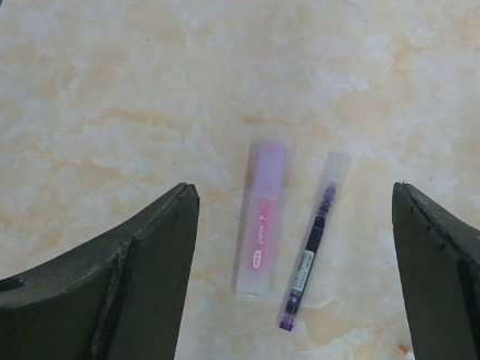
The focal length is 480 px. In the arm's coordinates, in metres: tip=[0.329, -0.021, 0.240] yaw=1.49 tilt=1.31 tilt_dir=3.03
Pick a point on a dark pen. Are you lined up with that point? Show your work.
Dark pen: at (307, 244)
Going straight down, the gripper lands at: (268, 287)
Offset right in the image ≈ 0.028 m
Offset up in the image ≈ 0.032 m
Image right, in the arm's axes = (cos(yaw), sin(yaw)) = (cos(1.49), sin(1.49)) = (0.081, 0.997)
Image up, in the arm's axes = (-sin(yaw), cos(yaw)) = (-0.997, 0.081)
Move = offset right × image right + offset up × image up = 0.028 × (0.081, 0.997) + 0.032 × (-0.997, 0.081) = (-0.030, 0.031) m
Goal = tip + move = (0.329, -0.021) + (-0.030, 0.031) = (0.299, 0.010) m
Distance to move = √((-0.030)² + 0.031²) = 0.043 m
Lined up (within 0.02 m)? 0.043 ≥ 0.02, so no
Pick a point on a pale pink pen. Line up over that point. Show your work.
Pale pink pen: at (259, 220)
Going straight down, the gripper lands at: (268, 287)
Offset right in the image ≈ -0.009 m
Offset up in the image ≈ 0.047 m
Image right, in the arm's axes = (cos(yaw), sin(yaw)) = (cos(1.49), sin(1.49)) = (0.081, 0.997)
Image up, in the arm's axes = (-sin(yaw), cos(yaw)) = (-0.997, 0.081)
Move = offset right × image right + offset up × image up = -0.009 × (0.081, 0.997) + 0.047 × (-0.997, 0.081) = (-0.048, -0.005) m
Goal = tip + move = (0.329, -0.021) + (-0.048, -0.005) = (0.281, -0.026) m
Distance to move = √((-0.048)² + (-0.005)²) = 0.048 m
Lined up to begin with (within 0.02 m)? 0.048 ≥ 0.02, so no
